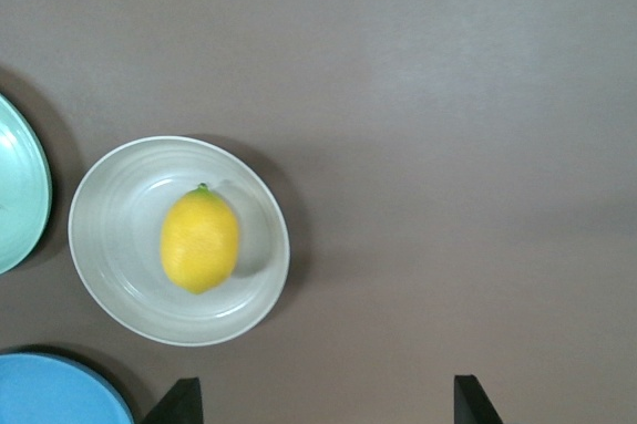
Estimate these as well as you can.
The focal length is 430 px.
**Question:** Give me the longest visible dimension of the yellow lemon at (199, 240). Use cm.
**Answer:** 9.0

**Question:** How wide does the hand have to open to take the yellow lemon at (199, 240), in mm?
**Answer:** 61

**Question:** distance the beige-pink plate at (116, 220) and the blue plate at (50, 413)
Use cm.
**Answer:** 23.4

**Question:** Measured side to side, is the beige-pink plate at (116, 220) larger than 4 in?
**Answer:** yes

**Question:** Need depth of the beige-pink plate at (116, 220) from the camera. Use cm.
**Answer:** 39.5

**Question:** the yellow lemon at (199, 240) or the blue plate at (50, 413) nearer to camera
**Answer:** yellow lemon

